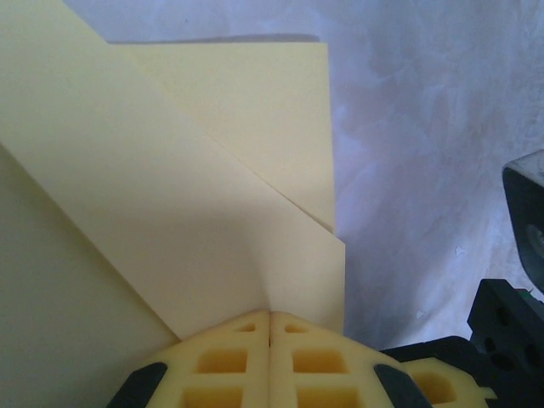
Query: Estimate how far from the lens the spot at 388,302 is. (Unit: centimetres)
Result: 14.6
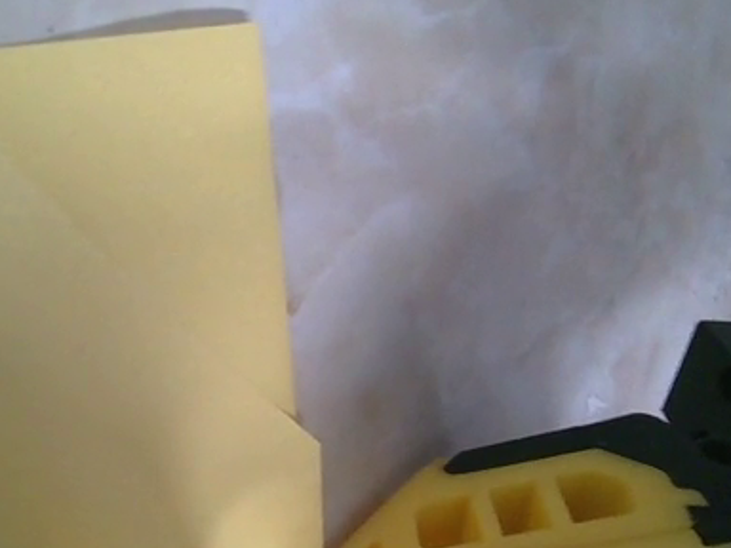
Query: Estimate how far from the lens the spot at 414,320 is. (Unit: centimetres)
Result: 13.8
